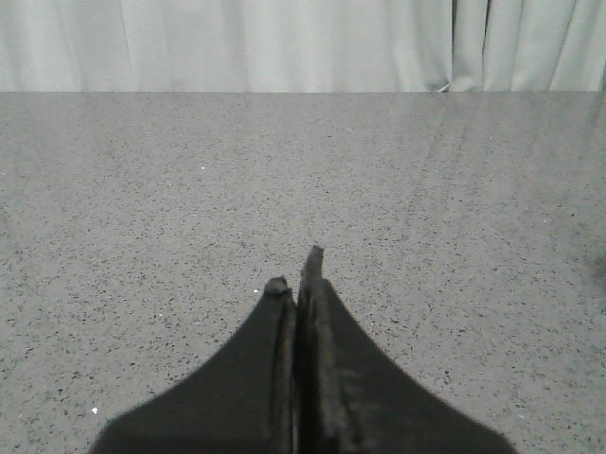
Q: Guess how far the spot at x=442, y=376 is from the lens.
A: 0.300 m
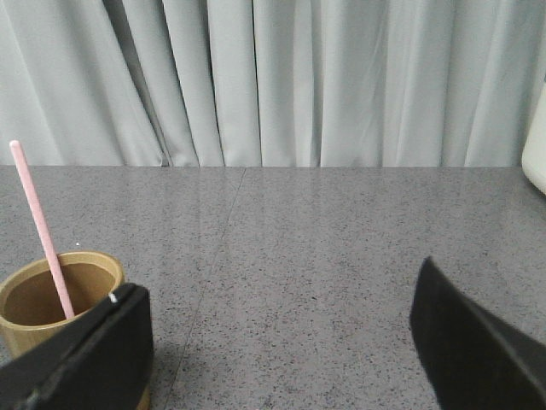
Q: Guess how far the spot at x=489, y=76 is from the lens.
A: 0.679 m
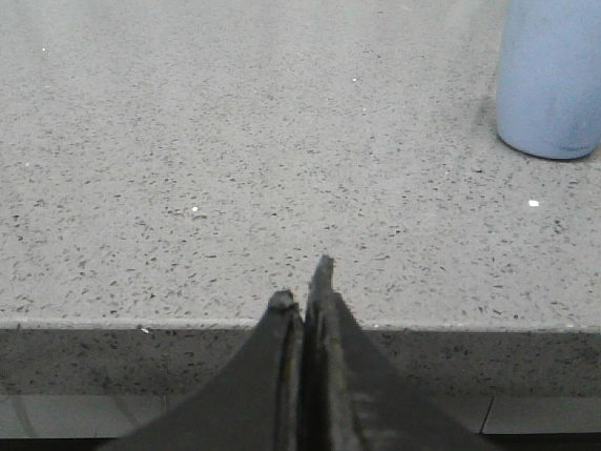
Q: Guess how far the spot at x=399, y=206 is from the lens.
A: 0.243 m
